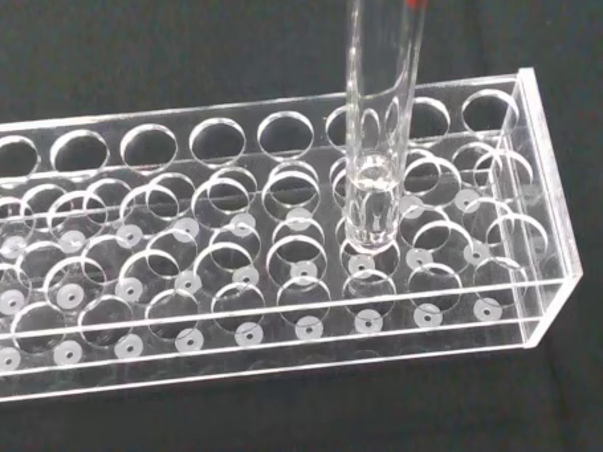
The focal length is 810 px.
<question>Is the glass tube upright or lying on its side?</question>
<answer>The tube is roughly upright.</answer>
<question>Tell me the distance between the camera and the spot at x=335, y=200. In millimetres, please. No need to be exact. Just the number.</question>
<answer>330</answer>
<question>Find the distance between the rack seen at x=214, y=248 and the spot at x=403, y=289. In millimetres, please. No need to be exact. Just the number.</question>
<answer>78</answer>
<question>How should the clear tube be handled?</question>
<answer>Grip it gently and keep it upright, since it looks fragile and could crack or spill.</answer>
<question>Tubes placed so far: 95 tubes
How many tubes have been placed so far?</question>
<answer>95 tubes</answer>
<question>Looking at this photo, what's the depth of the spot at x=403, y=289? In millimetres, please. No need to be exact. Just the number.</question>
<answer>319</answer>
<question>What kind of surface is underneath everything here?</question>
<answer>A plain dark surface, like black cloth</answer>
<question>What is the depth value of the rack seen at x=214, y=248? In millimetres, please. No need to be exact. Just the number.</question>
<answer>328</answer>
